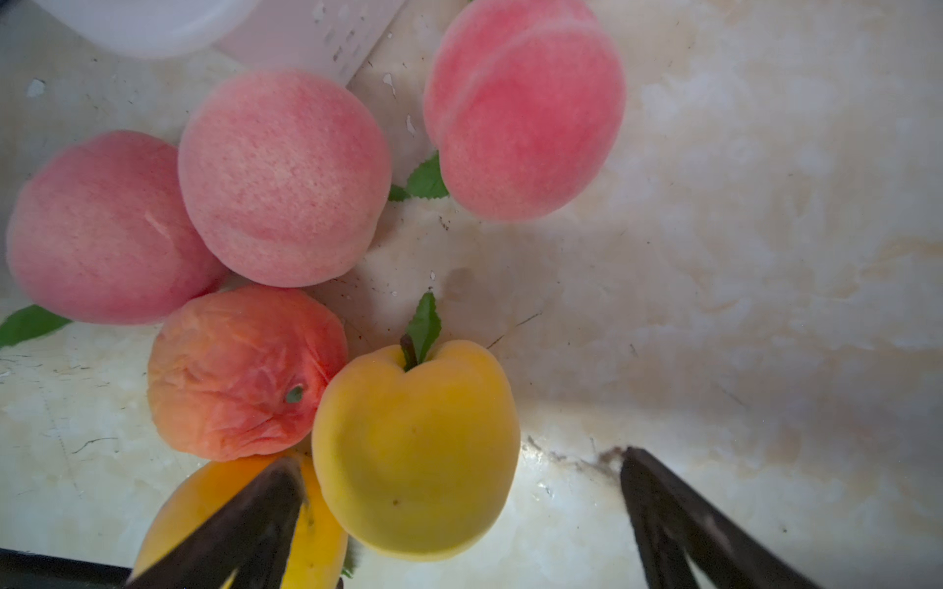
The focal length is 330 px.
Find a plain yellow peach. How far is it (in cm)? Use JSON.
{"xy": [415, 447], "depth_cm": 10.9}
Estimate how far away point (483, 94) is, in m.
0.114
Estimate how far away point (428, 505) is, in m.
0.109
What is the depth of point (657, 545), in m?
0.079
